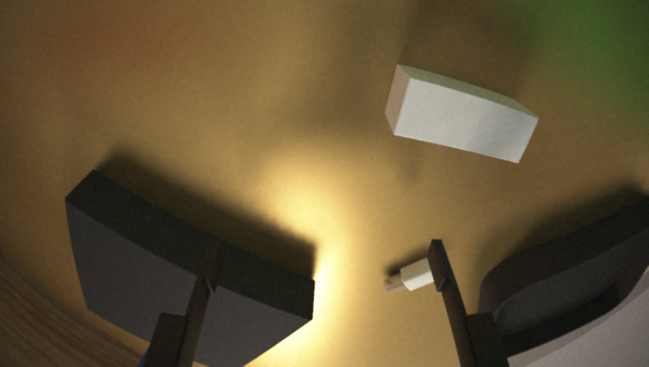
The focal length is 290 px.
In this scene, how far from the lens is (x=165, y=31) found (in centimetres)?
11.1

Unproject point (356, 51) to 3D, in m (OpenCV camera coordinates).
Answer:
(0.014, -0.057, 0.117)

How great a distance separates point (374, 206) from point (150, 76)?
0.468ft

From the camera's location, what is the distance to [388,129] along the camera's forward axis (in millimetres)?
138

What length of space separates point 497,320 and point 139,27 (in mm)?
380

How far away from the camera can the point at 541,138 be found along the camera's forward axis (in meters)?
0.134

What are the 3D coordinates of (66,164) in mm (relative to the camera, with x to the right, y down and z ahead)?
(-192, -14, 155)

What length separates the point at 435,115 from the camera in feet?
0.348

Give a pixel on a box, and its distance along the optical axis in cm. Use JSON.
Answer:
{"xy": [161, 269], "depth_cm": 15.7}

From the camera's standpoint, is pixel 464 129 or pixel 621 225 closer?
pixel 464 129

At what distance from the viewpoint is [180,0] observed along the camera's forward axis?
10.2 centimetres

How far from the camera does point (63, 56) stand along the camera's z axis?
0.365ft

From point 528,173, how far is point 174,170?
21.3 cm

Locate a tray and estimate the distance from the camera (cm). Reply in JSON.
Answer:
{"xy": [572, 290], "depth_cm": 22.4}

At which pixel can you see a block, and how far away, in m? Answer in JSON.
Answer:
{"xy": [458, 115], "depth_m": 0.105}

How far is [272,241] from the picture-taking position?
0.185 meters

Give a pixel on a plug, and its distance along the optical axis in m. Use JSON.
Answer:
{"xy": [409, 277], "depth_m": 0.185}

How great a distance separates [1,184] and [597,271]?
654 mm

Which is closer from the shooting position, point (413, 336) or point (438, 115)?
point (438, 115)

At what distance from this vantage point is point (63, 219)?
0.627 ft

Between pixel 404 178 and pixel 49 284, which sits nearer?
pixel 404 178
